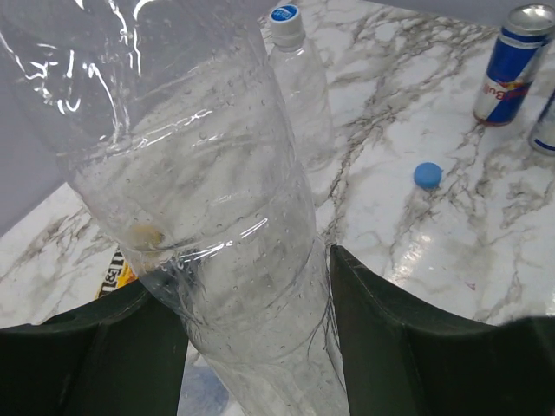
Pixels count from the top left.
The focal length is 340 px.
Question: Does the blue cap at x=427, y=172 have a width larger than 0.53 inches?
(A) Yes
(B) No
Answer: (A)

